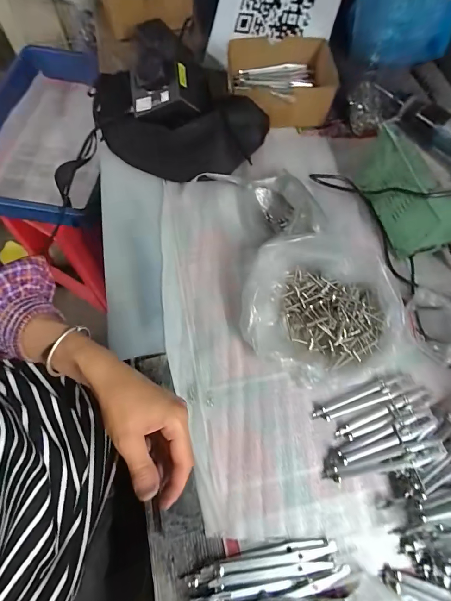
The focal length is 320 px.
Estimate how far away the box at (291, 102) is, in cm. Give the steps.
Opposite edges: (228, 83), (339, 83)
Physical size: about 18.3 cm
Apparent size = 339 - 228 = 111 px
Depth = focal length * physical size / apparent size = 320 * 18.3 / 111 = 52.8 cm
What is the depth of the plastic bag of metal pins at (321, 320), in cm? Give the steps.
Opposite edges: (240, 313), (405, 312)
Physical size: about 19.4 cm
Apparent size = sqrt((405 - 240)^2 + (313 - 312)^2) = 165 px
Depth = focal length * physical size / apparent size = 320 * 19.4 / 165 = 37.6 cm
